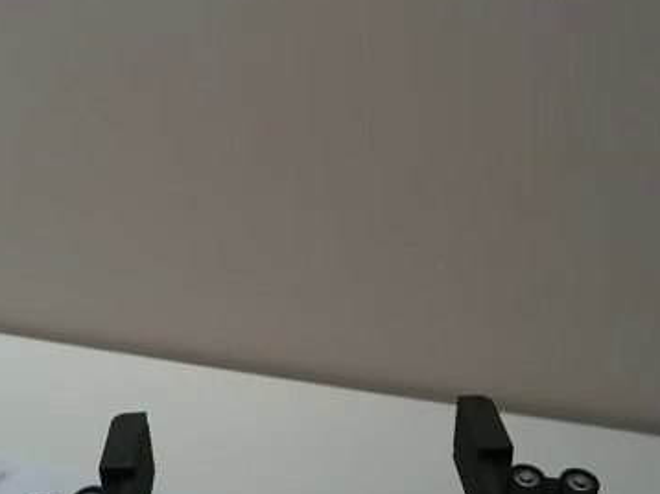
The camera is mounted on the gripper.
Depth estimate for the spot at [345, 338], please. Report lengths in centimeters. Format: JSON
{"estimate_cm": 43.5}
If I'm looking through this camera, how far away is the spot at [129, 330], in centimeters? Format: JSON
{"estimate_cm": 45.8}
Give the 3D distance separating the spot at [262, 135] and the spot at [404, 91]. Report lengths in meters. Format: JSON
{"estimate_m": 0.078}
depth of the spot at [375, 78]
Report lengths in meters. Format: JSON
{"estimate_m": 0.364}
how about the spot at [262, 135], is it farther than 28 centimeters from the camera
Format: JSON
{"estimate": true}
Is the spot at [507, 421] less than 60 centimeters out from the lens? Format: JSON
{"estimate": true}
